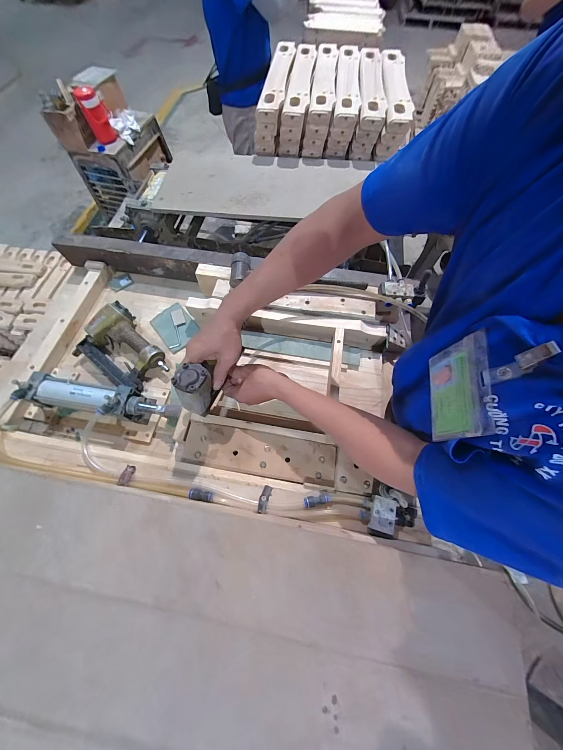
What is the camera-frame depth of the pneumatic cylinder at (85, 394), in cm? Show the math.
Opposite edges: (16, 385), (179, 412)
Actual size parallel to the image plane ≈ 34.3 cm
Size in pixels = √((179 − 16)² + (412 − 385)²) = 165 px
Focal length ≈ 260 px
Depth = focal length × actual size ÷ size in pixels = 260 × 34.3 ÷ 165 = 54.0 cm
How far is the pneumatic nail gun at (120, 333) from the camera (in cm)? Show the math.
Opposite edges: (96, 313), (168, 370)
Actual size parallel to the image plane ≈ 21.8 cm
Size in pixels = √((168 − 96)² + (370 − 313)²) = 92 px
Depth = focal length × actual size ÷ size in pixels = 260 × 21.8 ÷ 92 = 61.6 cm
